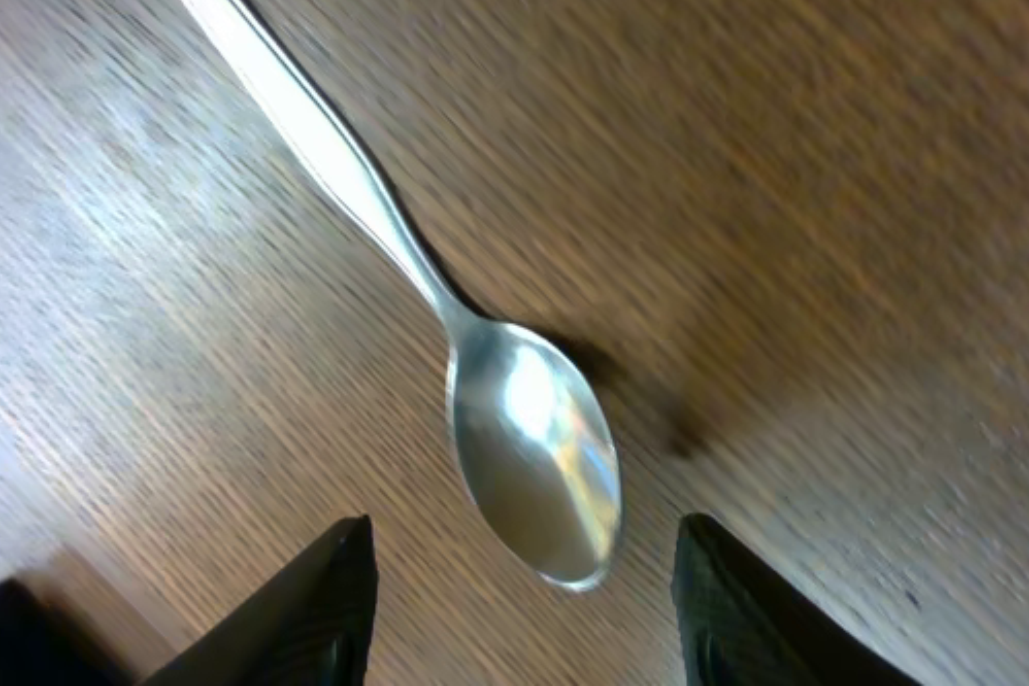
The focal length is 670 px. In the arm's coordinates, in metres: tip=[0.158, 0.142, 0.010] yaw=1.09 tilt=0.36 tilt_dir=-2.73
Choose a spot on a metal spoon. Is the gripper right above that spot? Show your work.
Metal spoon: at (528, 439)
Where the gripper would land: (548, 508)
Error right in the image ≈ -0.004 m
Error up in the image ≈ 0.010 m
Image right, in the arm's axes = (cos(yaw), sin(yaw)) = (cos(1.09), sin(1.09)) = (0.462, 0.887)
Image up, in the arm's axes = (-sin(yaw), cos(yaw)) = (-0.887, 0.462)
Move = error right × image right + error up × image up = -0.004 × (0.462, 0.887) + 0.010 × (-0.887, 0.462) = (-0.011, 0.001) m
New position = tip + move = (0.158, 0.142) + (-0.011, 0.001) = (0.147, 0.143) m
Distance to move = √((-0.011)² + 0.001²) = 0.011 m
Lined up (within 0.02 m)? 0.011 < 0.02, so yes
